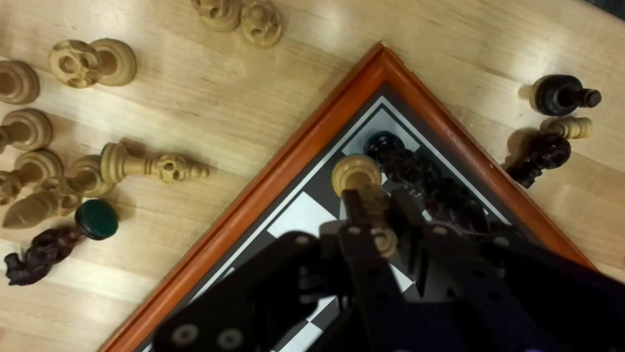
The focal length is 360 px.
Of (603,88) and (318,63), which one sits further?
(603,88)

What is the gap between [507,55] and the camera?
26.4 cm

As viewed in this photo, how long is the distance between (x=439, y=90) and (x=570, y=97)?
0.092 meters

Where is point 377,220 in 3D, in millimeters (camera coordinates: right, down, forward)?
(28, 19, 158)

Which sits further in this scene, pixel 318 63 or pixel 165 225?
pixel 165 225

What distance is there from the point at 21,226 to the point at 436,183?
22.5cm

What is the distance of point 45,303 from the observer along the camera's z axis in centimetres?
28.4

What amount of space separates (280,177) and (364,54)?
0.344ft

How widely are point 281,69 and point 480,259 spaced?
19.0 cm

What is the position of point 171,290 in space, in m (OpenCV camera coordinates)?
(-0.107, 0.086, 0.271)

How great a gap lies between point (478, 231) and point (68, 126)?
10.56 inches

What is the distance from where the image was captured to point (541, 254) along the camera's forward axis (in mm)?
113

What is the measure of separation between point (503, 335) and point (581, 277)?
47 mm

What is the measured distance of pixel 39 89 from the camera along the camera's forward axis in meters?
0.239

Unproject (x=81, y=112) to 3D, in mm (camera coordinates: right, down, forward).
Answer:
(-159, -44, 246)

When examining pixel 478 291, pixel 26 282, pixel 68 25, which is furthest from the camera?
pixel 26 282

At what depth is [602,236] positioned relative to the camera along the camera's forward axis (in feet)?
1.044

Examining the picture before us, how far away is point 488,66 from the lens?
0.265m

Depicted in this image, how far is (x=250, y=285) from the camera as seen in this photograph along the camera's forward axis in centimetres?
9.6

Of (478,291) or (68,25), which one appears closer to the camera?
(478,291)

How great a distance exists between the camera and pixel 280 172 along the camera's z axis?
250mm

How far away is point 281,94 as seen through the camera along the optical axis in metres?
0.254

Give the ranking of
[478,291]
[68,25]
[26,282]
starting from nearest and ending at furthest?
[478,291] → [68,25] → [26,282]
